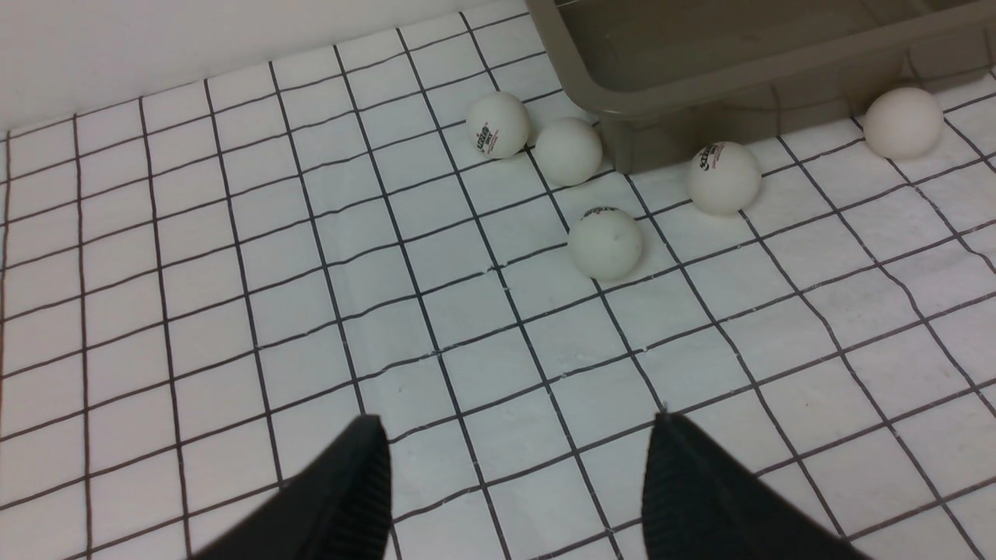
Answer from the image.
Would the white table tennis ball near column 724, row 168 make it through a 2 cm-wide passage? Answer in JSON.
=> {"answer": false}
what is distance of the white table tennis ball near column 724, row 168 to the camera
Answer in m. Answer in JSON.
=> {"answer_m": 0.382}
